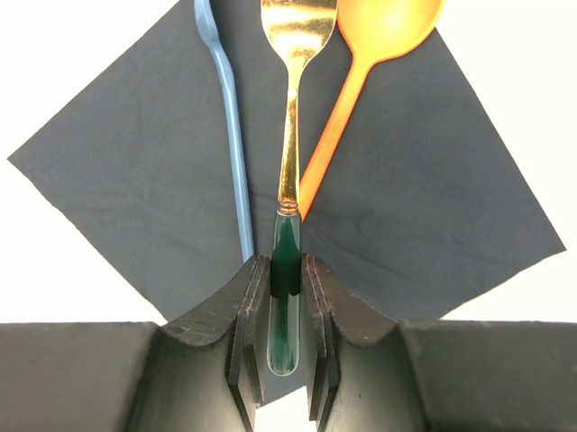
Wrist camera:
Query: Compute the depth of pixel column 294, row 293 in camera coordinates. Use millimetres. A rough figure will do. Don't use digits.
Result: One hundred twenty-nine millimetres
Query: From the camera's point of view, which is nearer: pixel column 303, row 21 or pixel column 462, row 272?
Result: Pixel column 303, row 21
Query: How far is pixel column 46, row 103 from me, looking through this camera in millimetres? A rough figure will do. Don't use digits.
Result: One hundred seventy-six millimetres
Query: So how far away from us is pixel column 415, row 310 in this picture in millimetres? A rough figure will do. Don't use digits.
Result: One hundred ninety millimetres
